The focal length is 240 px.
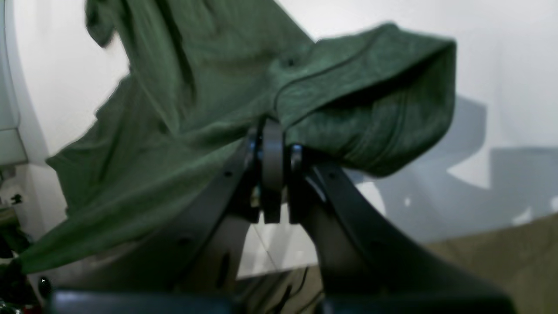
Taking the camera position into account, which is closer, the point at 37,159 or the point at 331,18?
the point at 331,18

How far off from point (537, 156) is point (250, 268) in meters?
0.301

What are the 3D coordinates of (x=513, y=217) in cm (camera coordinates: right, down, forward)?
(17.4, 4.5, 17.5)

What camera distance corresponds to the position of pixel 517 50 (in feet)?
0.521

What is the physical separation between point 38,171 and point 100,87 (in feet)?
1.365

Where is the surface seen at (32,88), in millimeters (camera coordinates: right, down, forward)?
(-561, -156, 533)

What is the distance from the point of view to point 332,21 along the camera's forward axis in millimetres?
210

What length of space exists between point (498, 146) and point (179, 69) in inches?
12.11

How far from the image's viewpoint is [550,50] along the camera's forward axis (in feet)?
0.497

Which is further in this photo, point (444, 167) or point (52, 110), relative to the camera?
point (52, 110)

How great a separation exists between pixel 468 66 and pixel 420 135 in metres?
0.109

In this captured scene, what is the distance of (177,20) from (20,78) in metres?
0.577

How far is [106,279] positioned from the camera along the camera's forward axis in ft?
0.155

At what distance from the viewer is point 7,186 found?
764 mm

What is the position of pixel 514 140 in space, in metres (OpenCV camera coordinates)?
(0.166, -0.012, 0.167)

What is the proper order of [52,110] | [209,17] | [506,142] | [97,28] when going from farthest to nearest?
[52,110] → [97,28] → [209,17] → [506,142]

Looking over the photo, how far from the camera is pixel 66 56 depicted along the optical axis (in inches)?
17.08

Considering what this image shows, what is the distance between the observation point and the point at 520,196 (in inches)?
6.71

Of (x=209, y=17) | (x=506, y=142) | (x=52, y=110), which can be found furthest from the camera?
(x=52, y=110)

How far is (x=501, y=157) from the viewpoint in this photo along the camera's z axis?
0.564ft

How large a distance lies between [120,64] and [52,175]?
1.408 feet

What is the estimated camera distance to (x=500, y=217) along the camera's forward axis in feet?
0.586

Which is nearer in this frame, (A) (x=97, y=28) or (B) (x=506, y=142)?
(B) (x=506, y=142)
